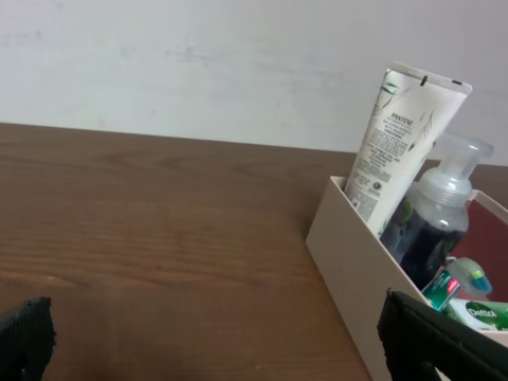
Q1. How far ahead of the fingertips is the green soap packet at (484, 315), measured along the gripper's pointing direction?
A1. 15.7 cm.

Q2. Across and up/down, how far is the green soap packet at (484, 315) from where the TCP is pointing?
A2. Right: 24.8 cm, down: 16.5 cm.

